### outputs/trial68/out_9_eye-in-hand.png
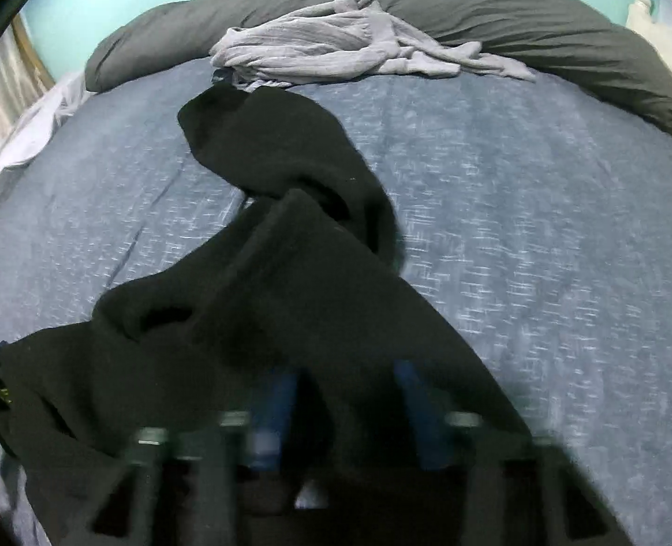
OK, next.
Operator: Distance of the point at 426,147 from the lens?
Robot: The camera is 271 millimeters from the point at 426,147.
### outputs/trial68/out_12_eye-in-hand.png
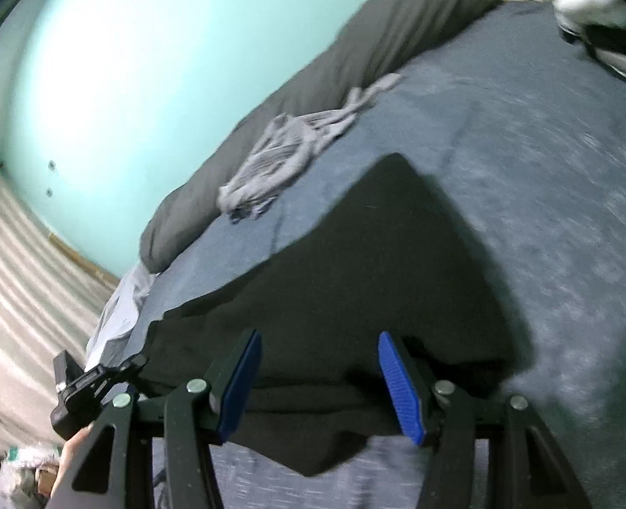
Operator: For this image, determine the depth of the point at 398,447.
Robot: Roughly 125 millimeters.
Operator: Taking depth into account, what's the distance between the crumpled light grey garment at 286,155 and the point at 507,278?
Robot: Best guess: 590 millimeters.
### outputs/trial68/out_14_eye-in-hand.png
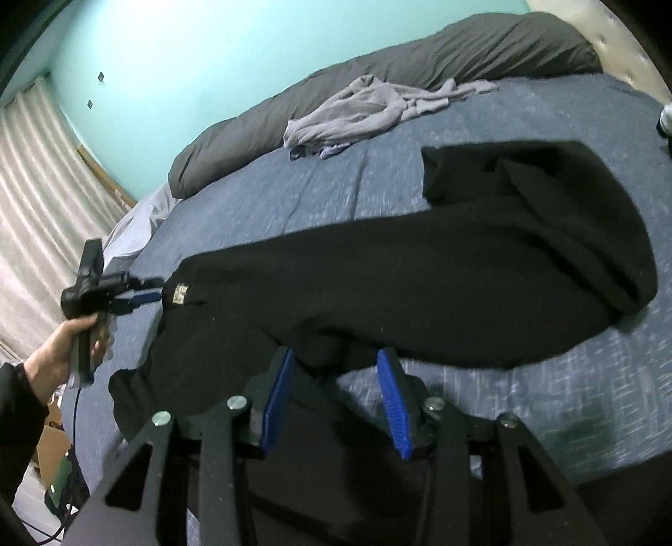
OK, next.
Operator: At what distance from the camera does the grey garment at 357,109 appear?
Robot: Somewhere near 493 millimeters.
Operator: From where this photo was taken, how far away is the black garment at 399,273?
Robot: 174 millimeters, roughly.
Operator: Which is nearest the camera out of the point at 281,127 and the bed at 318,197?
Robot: The bed at 318,197 sits closer.
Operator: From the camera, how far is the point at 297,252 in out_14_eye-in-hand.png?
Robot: It's 256 millimeters away.
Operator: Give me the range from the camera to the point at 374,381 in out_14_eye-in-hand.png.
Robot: About 175 millimeters.
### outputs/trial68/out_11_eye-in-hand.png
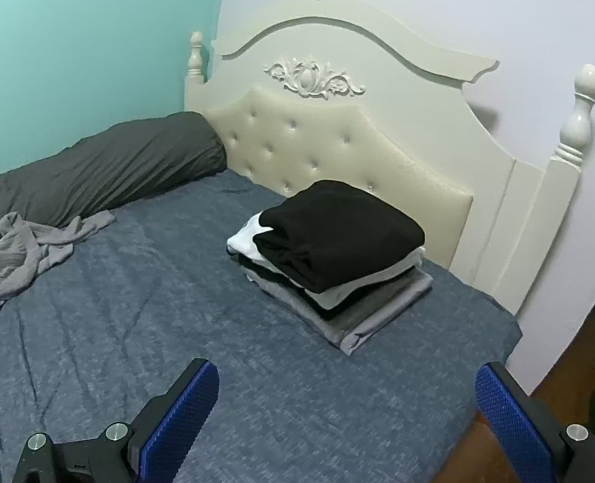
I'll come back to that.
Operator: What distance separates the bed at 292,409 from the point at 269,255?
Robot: Straight line: 257 millimeters.
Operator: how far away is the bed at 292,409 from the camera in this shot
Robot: The camera is 453 millimeters from the bed at 292,409.
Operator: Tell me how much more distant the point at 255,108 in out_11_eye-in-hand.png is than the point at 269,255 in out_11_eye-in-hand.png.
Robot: About 434 millimeters further away.
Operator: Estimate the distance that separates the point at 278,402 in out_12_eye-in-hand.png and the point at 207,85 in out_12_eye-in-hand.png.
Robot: I'd say 1161 millimeters.
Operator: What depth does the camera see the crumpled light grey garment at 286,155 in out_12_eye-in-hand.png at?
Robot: Close to 634 millimeters.
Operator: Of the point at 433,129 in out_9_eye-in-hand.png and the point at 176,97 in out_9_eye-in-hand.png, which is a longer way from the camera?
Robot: The more distant is the point at 176,97 in out_9_eye-in-hand.png.
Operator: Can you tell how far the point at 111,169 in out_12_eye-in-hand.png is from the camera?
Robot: Roughly 1118 millimeters.
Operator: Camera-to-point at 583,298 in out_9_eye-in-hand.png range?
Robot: The camera is 156 millimeters from the point at 583,298 in out_9_eye-in-hand.png.
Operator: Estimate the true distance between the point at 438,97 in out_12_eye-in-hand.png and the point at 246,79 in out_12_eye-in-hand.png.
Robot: 834 millimeters or so.
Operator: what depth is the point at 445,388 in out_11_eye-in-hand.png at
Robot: About 465 millimeters.
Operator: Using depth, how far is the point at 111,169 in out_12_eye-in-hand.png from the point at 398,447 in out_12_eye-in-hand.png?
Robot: Best guess: 1643 millimeters.
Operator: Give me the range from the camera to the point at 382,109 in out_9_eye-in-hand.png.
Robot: The point at 382,109 in out_9_eye-in-hand.png sits about 328 millimeters away.
